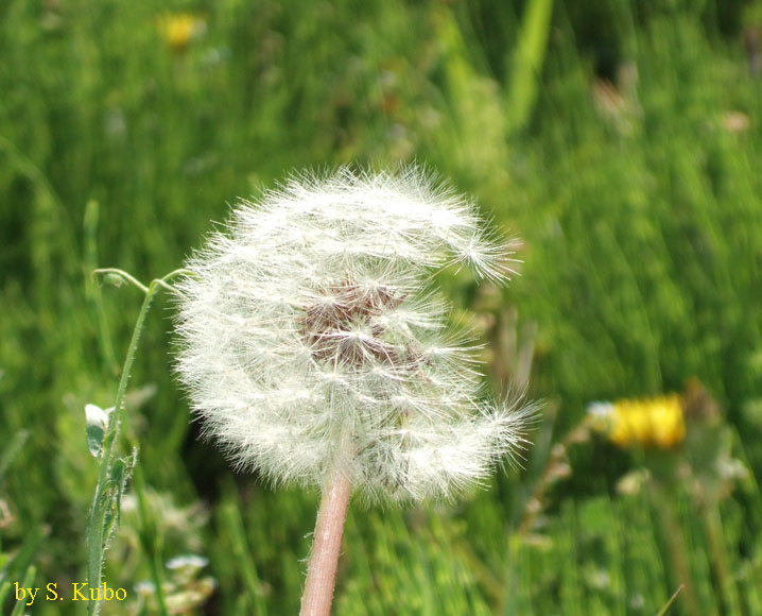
> Tell me how far into the scene the white dandelion puff @ [346, 337] sits, measured from the camera. Give it in cm.
17.9cm
> Tell me how far into the scene the spot at pixel [457, 463] sits, measured from the camera. Give it in cm.
18.7cm
> Tell me how far into the scene the spot at pixel [289, 298] sits, measured from the camera. Give it in cm.
18.5cm
> Tell me how far into the scene the spot at pixel [393, 235] sits, measured from the camera. Give it in cm.
19.4cm
> Tell me how far into the scene the spot at pixel [299, 327] sits, measured from the camera. Give it in cm.
18.4cm
